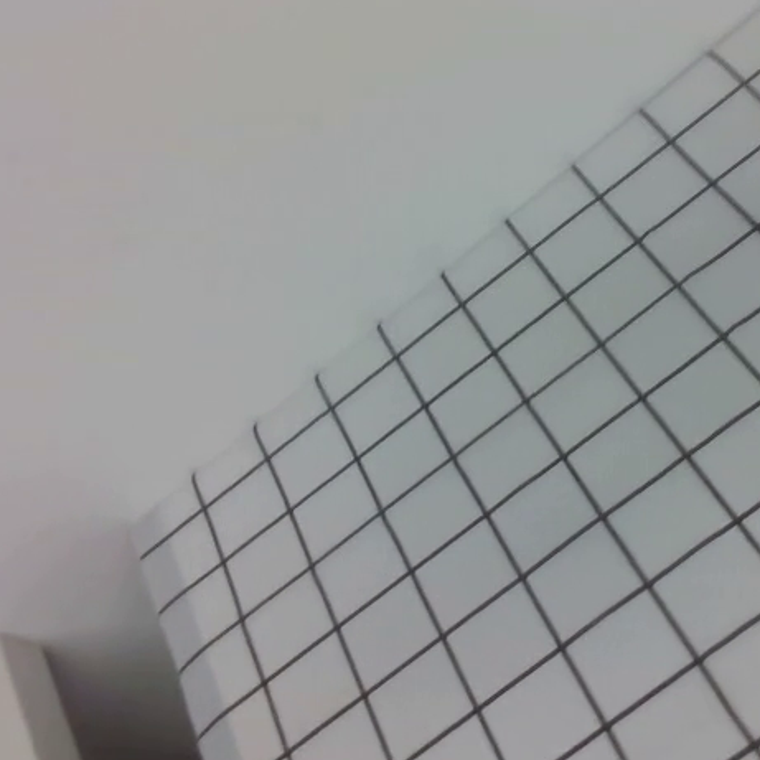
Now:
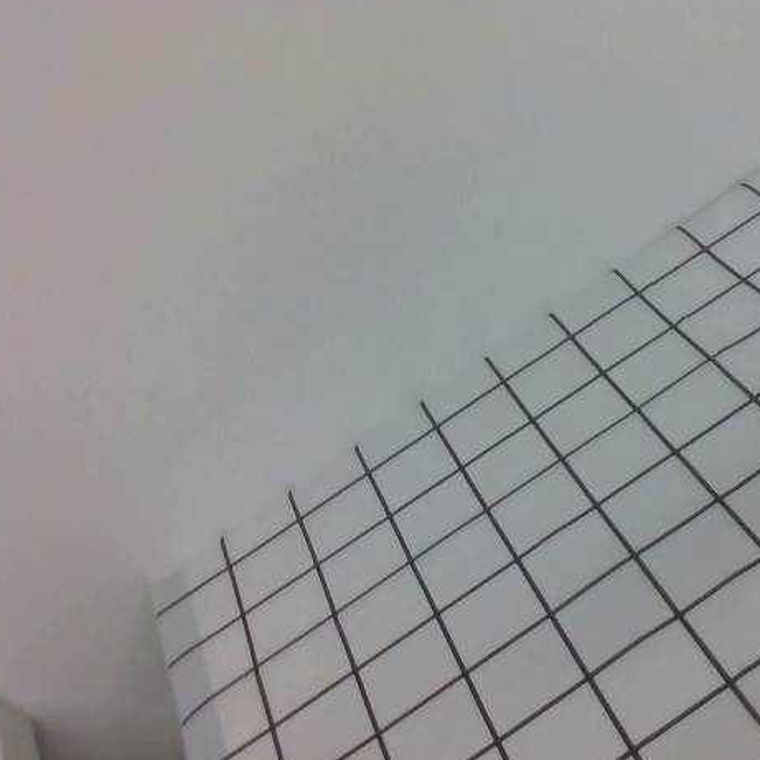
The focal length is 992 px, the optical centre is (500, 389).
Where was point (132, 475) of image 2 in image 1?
[86, 447]
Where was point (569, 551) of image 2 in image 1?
[538, 508]
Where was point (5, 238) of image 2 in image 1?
out of view
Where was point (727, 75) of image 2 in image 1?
out of view
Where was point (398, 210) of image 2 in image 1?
[325, 151]
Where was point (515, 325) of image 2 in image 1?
[470, 239]
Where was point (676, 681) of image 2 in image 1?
[646, 656]
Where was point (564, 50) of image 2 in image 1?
out of view
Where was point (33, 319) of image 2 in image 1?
out of view
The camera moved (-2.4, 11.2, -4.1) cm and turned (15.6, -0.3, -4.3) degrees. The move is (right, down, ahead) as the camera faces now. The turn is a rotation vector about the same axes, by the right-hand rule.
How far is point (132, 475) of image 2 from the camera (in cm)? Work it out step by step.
In image 1: (86, 447)
Lens distortion: small
With the camera's turn undone = (86, 447) rotated by (-15.6, 0.3, 4.3) degrees = (57, 695)
Shift in y = 695 - 475 = 220 px
Pixels from centre = 695 - 389 = 306 px
Depth = (focal length * move down - pixels from centre * move ahead) / shift = (992 * 11.2 - 306 * (-4.1)) / 220 = (11110.4 - (-1254.6)) / 220 = 12365 / 220 = 56.2 cm
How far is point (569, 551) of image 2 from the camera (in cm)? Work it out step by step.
In image 1: (538, 508)
Lens distortion: small
With the camera's turn undone = (538, 508) rotated by (-15.6, 0.3, 4.3) degrees = (526, 802)
Shift in y = 802 - 551 = 251 px
Pixels from centre = 802 - 389 = 413 px
Depth = (focal length * move down - pixels from centre * move ahead) / shift = (992 * 11.2 - 413 * (-4.1)) / 251 = (11110.4 - (-1693.3)) / 251 = 12803.7 / 251 = 51.0 cm
